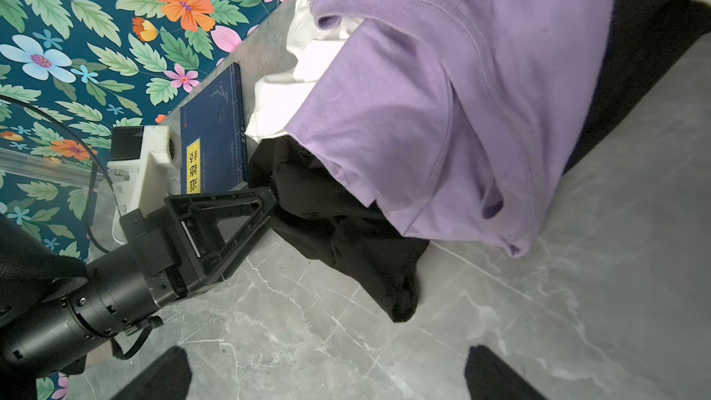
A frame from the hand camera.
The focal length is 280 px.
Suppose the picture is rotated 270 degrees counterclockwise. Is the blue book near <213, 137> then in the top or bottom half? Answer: top
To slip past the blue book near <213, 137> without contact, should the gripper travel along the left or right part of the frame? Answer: right
